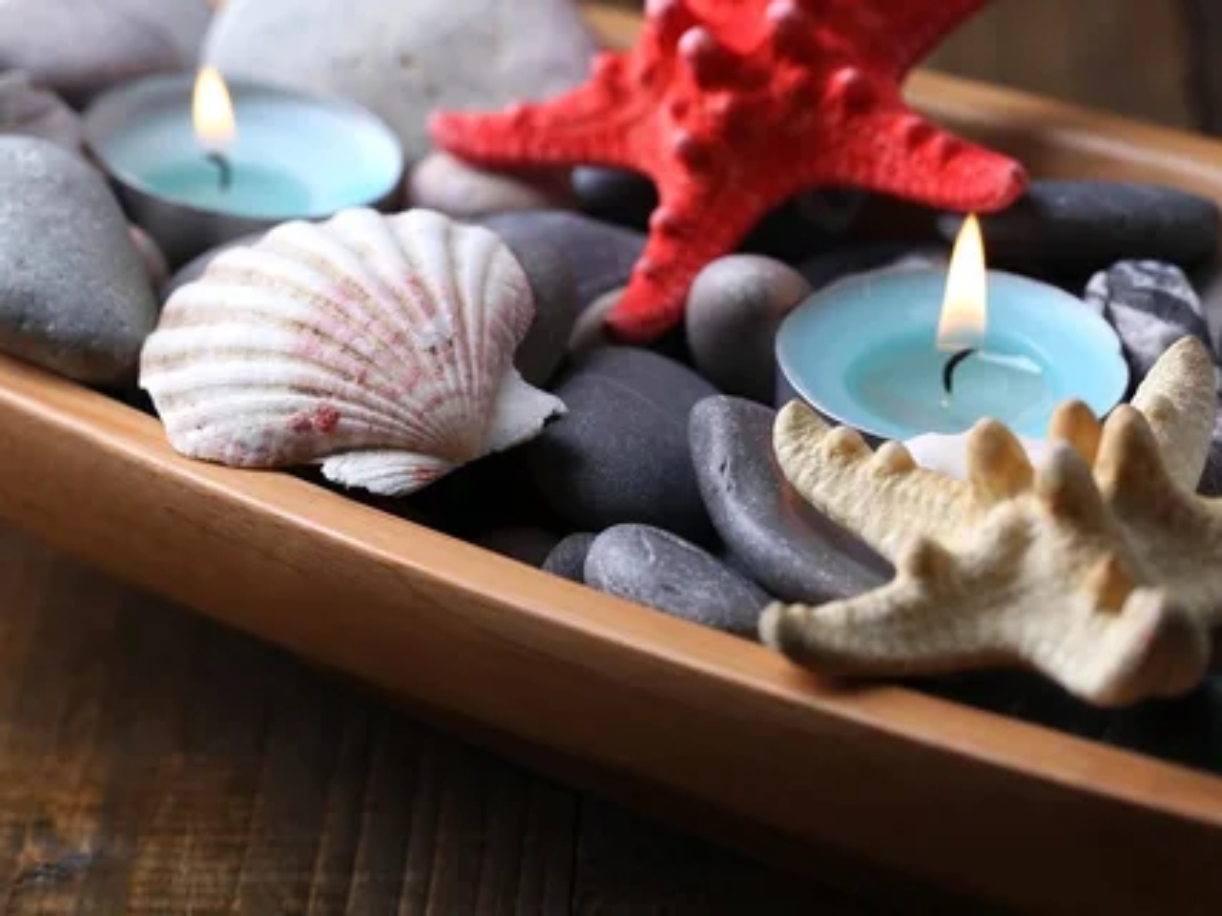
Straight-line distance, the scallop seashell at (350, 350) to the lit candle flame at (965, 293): 0.068 meters.
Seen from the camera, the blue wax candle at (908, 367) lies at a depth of 0.370 meters.
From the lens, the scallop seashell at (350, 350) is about 0.354 meters away.
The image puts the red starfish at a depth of 0.386 meters.
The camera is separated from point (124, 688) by 0.390 meters.
